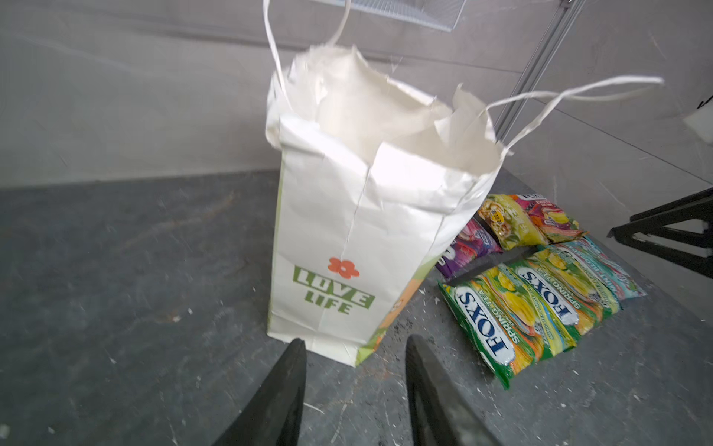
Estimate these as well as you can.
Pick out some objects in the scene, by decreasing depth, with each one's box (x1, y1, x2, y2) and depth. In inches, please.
- green yellow snack packet: [478, 194, 548, 250]; 18.9 in
- purple snack packet: [436, 218, 502, 278]; 17.5 in
- green yellow snack packet: [535, 245, 621, 319]; 16.9 in
- green yellow snack packet: [530, 248, 605, 326]; 16.3 in
- green yellow snack packet: [510, 258, 598, 341]; 14.5 in
- green yellow snack packet: [481, 264, 576, 361]; 13.6 in
- green yellow snack packet: [439, 278, 535, 389]; 13.5 in
- white paper bag: [263, 0, 602, 366]; 5.5 in

